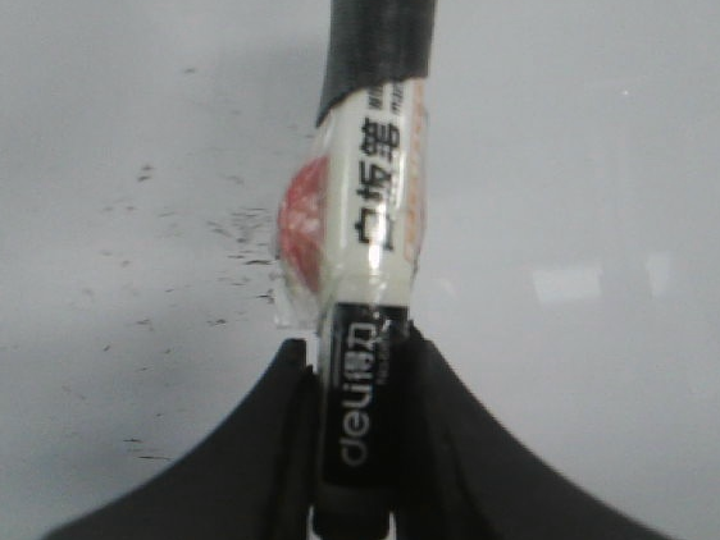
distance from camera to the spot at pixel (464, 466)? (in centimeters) around 7.8cm
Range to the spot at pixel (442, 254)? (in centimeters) around 23.8cm
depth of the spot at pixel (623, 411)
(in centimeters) around 28.9cm
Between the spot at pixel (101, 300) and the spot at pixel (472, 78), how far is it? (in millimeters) around 159mm
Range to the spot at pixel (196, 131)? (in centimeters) around 20.7cm
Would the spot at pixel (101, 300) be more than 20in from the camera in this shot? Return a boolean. false
